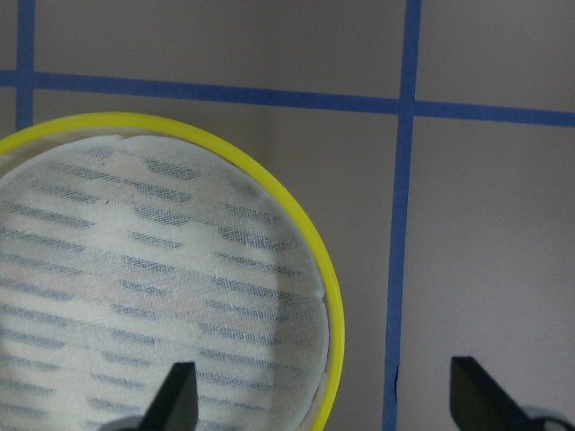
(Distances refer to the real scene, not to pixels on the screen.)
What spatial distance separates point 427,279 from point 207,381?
151 millimetres

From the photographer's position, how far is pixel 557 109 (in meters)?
0.271

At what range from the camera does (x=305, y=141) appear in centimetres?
26.1

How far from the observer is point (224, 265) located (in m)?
0.243

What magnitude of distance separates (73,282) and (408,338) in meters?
0.208

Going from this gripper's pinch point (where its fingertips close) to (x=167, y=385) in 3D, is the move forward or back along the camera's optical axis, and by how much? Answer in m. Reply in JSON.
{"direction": "back", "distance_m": 0.034}

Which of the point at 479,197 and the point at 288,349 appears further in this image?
the point at 479,197

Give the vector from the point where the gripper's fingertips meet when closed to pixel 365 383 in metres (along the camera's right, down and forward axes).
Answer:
(0.037, 0.053, 0.113)

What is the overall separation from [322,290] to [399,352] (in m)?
0.083

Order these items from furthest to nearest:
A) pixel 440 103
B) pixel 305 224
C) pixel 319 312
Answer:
pixel 440 103
pixel 319 312
pixel 305 224

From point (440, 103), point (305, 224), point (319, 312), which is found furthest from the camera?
point (440, 103)

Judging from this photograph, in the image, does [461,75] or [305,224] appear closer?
[305,224]

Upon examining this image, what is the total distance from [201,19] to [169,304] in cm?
17.2

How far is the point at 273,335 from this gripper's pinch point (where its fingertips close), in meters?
0.089

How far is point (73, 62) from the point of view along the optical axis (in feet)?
0.813

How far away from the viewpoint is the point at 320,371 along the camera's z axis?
0.783 feet

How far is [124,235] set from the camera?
0.235m

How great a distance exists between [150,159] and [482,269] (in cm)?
21.9

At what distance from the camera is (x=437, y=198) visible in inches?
10.58

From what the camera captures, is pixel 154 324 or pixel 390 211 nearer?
pixel 154 324

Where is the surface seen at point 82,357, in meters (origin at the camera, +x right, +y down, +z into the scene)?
(-0.121, 0.083, 0.237)

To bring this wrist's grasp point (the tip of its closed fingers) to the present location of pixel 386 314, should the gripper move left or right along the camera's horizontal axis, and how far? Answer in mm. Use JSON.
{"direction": "right", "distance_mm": 50}

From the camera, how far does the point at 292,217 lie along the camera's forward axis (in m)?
0.217

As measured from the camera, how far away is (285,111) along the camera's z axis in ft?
0.848

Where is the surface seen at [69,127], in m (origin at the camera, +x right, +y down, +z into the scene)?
(-0.111, -0.042, 0.206)

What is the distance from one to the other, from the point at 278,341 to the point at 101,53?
0.202 metres

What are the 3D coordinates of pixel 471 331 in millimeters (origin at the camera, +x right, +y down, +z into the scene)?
(119, 79, 276)
